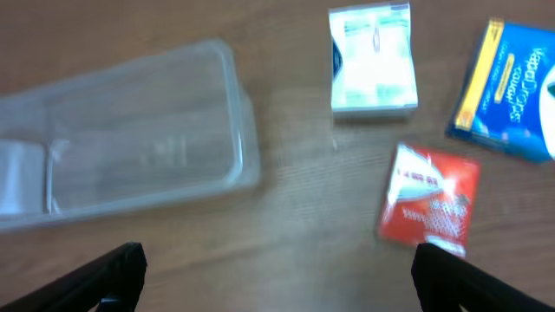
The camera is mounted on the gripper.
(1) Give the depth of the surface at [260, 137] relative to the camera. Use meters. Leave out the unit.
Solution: 0.329
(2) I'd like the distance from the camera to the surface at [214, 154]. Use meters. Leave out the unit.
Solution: 0.337
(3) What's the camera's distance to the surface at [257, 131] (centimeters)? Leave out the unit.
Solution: 33.1
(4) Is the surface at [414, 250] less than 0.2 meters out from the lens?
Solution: No.
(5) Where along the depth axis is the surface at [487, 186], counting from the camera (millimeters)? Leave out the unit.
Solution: 268
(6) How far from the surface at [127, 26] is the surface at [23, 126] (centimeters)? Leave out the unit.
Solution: 21.0
